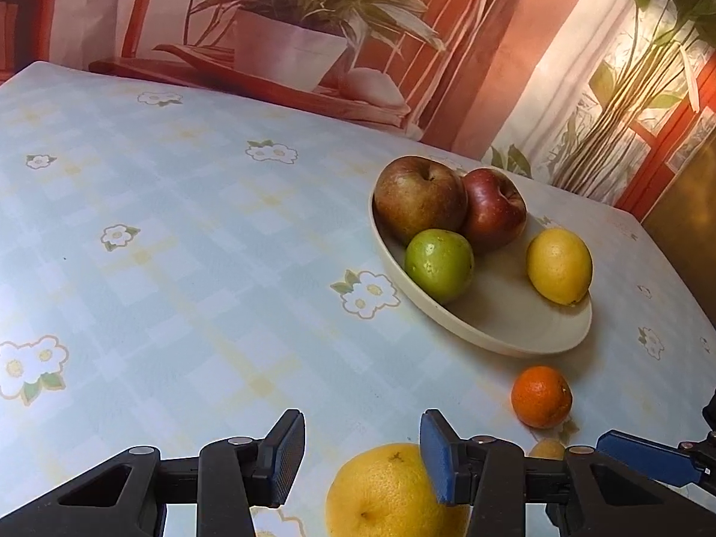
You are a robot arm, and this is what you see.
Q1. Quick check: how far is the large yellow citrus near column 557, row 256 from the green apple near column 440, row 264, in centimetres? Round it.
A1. 12 cm.

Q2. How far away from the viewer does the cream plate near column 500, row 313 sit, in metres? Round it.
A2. 0.32 m.

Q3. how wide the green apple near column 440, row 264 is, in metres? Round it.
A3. 0.05 m.

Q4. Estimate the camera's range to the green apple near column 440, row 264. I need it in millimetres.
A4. 269 mm.

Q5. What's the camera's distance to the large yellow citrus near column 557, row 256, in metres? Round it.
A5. 0.32 m.

